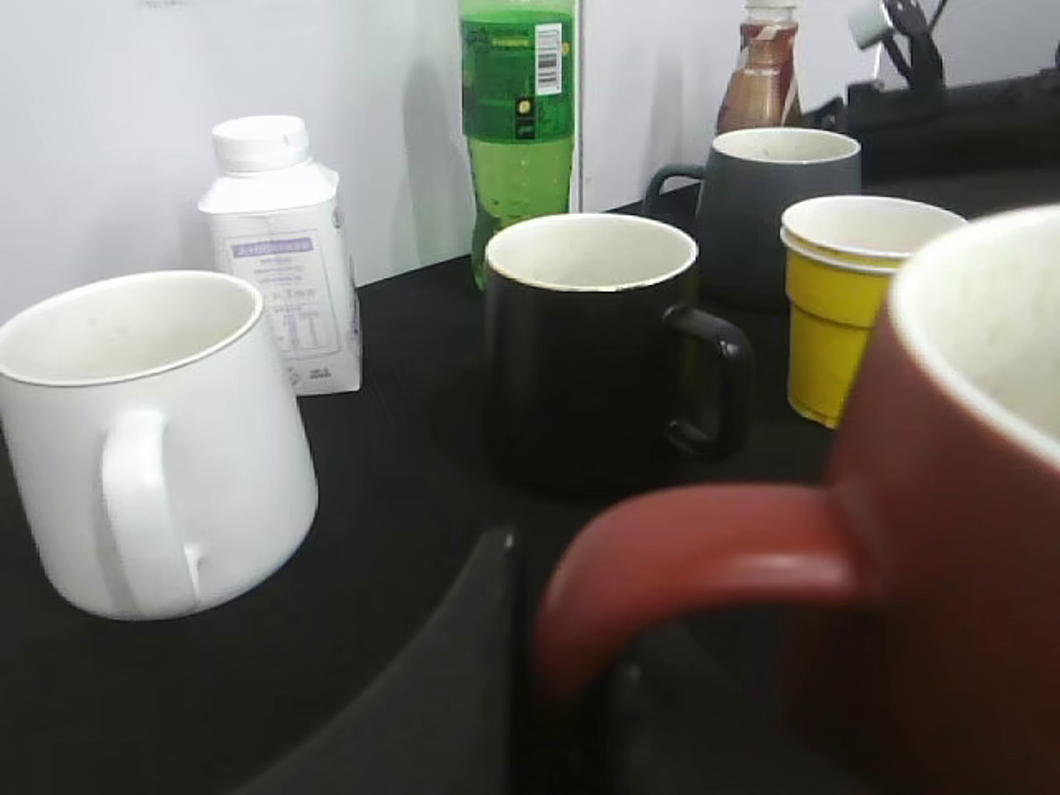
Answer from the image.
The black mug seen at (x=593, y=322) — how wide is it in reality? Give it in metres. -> 0.096 m
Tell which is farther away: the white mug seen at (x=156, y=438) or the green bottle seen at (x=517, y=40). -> the green bottle
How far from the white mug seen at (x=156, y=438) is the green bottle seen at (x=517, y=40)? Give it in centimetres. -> 28.1 cm
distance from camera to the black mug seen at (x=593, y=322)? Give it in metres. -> 0.279 m
